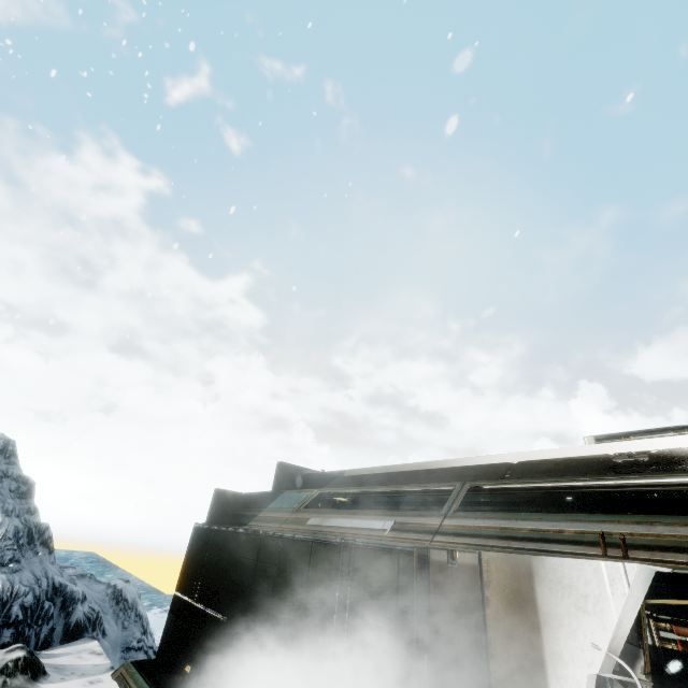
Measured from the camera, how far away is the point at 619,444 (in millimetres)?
5543

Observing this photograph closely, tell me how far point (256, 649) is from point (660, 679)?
8995mm

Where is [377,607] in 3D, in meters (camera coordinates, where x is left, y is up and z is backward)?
(-0.41, -3.16, -4.12)

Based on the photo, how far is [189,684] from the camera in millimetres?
6312

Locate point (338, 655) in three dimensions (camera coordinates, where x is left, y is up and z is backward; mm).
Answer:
(73, -3863, -4270)

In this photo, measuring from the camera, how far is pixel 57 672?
272 inches

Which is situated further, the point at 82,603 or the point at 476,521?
the point at 82,603

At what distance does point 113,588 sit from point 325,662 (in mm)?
12285

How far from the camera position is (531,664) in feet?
8.66

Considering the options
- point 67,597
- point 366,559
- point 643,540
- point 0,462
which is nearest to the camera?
point 643,540

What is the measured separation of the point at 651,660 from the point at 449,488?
24.0 feet

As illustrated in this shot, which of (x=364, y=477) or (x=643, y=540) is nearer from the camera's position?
(x=643, y=540)

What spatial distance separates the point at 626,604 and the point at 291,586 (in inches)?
182

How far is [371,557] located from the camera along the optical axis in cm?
448

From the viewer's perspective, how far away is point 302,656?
4.67 meters

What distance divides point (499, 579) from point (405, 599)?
4.33ft

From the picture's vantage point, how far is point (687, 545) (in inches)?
110

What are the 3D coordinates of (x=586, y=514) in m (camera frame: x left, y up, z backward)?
(-2.52, -1.77, -3.57)

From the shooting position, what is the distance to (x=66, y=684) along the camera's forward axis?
21.4ft

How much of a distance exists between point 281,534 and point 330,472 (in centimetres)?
456

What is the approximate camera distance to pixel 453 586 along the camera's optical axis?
12.5 ft

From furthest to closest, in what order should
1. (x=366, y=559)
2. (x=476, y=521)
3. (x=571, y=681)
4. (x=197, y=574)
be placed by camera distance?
(x=197, y=574), (x=366, y=559), (x=476, y=521), (x=571, y=681)
